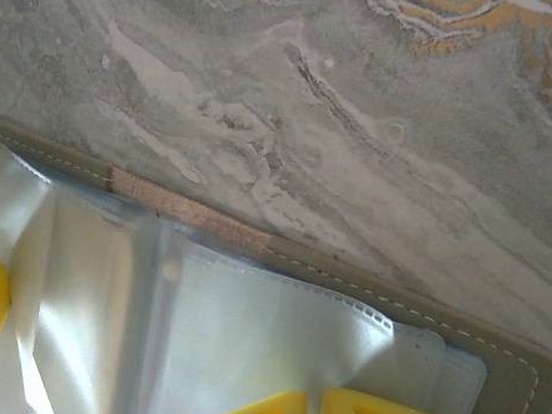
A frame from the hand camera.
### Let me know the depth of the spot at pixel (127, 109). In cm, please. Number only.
10.7

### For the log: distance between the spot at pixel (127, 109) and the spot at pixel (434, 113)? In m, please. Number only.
0.067

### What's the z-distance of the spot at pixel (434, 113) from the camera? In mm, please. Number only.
76

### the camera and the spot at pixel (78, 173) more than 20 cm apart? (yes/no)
No.

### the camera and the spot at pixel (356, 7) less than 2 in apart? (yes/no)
No.

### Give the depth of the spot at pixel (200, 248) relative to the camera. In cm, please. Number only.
10.0

